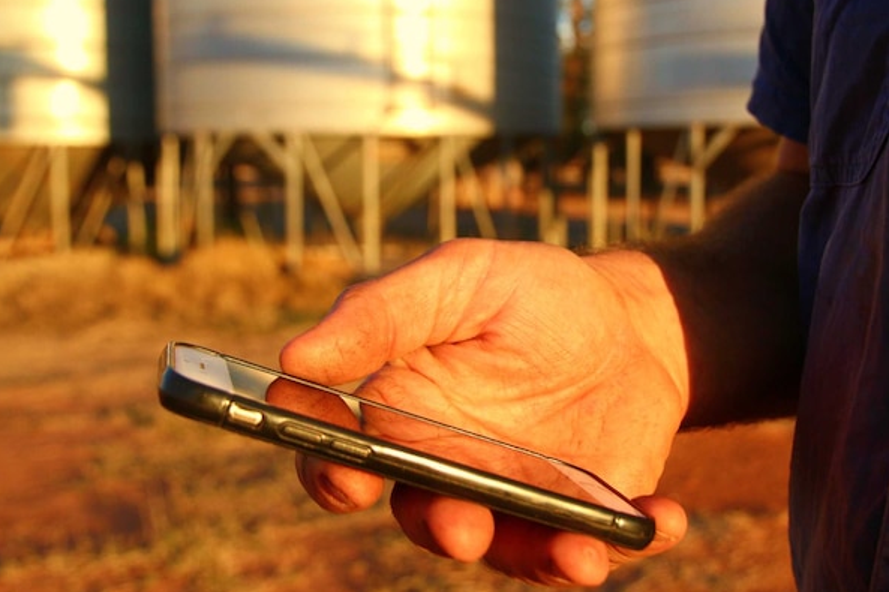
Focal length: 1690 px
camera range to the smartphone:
43.9 centimeters
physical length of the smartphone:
13.5 centimeters
